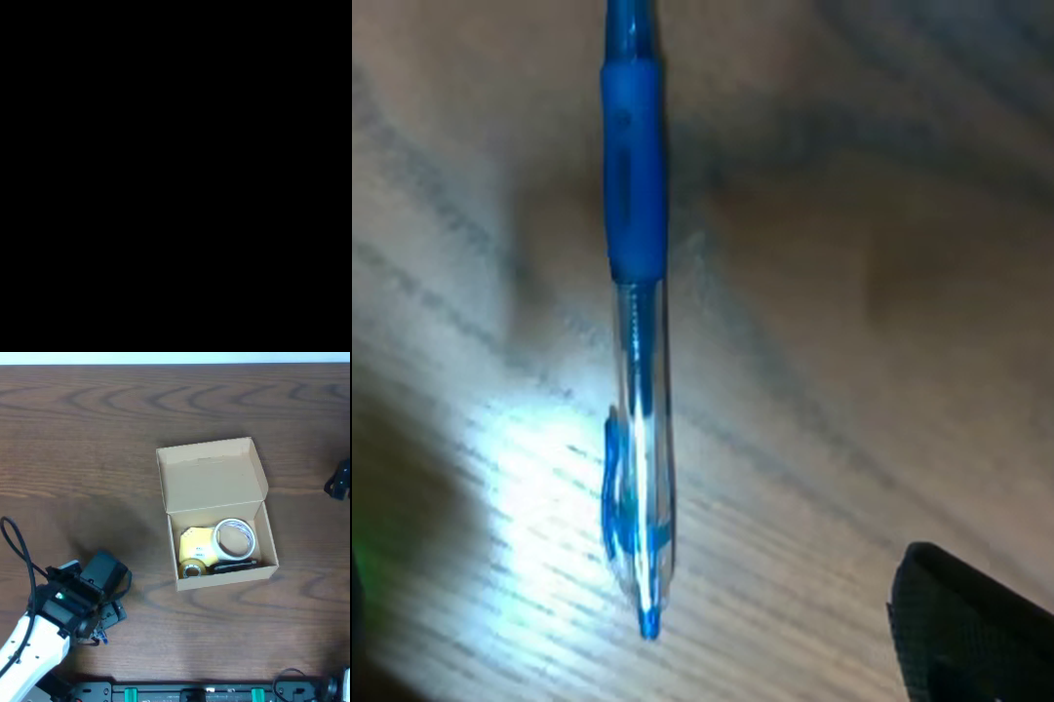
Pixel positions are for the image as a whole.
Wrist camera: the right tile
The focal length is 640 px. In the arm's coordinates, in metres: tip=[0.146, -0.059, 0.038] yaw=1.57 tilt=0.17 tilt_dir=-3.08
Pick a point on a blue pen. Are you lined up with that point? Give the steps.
Blue pen: pixel (635, 315)
Going straight down, the gripper lands at: (618, 447)
Gap right in the image ≈ 0.003 m
Gap up in the image ≈ 0.030 m
Image right, in the arm's axes = (cos(yaw), sin(yaw)) = (cos(1.57), sin(1.57)) = (0.001, 1.000)
Image up, in the arm's axes = (-sin(yaw), cos(yaw)) = (-1.000, 0.001)
Move = gap right * image right + gap up * image up = 0.003 * (0.001, 1.000) + 0.030 * (-1.000, 0.001) = (-0.030, 0.003) m
Target = tip + move = (0.146, -0.059) + (-0.030, 0.003) = (0.116, -0.056) m
Distance to move = sqrt((-0.030)^2 + 0.003^2) = 0.030 m
Lined up (within 0.02 m)? 0.030 >= 0.02, so no
